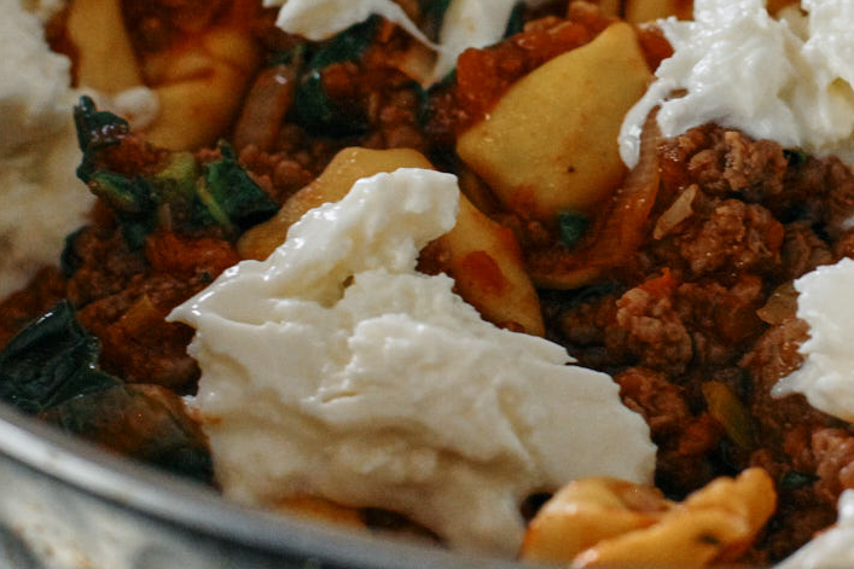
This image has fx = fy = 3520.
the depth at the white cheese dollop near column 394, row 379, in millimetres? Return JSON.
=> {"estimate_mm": 378}
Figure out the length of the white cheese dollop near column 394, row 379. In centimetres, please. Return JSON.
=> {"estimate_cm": 5.3}
